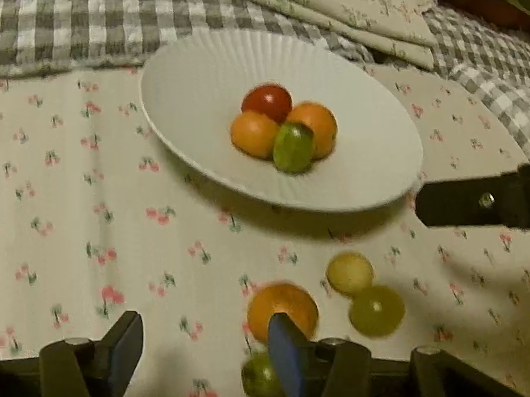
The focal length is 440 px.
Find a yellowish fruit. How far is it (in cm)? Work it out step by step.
Location: (350, 273)
Edge pixels: (330, 285), (368, 260)
Size in pixels = √((368 - 330)² + (285 - 260)²) = 45 px
Physical size ≈ 2.7 cm
Depth = focal length · physical size / size in pixels = 440 · 2.7 / 45 = 26.4 cm
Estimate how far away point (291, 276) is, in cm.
25.5
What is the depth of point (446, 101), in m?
0.396
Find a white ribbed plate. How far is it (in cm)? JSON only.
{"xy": [197, 80], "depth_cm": 33.0}
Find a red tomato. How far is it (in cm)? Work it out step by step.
Location: (271, 101)
Edge pixels: (247, 93), (290, 108)
Size in pixels = √((290 - 247)² + (108 - 93)²) = 46 px
Physical size ≈ 3.4 cm
Depth = focal length · physical size / size in pixels = 440 · 3.4 / 46 = 32.5 cm
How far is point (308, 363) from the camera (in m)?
0.102
